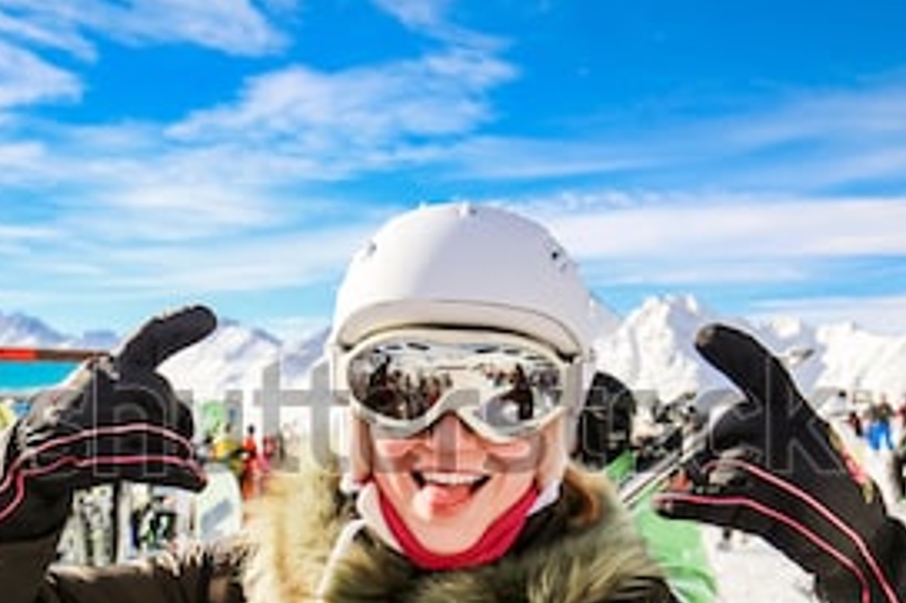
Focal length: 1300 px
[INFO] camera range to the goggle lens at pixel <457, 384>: 104 centimetres
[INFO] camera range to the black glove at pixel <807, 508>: 90 centimetres
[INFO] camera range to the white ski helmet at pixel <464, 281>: 104 centimetres
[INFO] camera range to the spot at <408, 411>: 105 centimetres
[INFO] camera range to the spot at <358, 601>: 103 centimetres
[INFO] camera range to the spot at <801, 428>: 93 centimetres
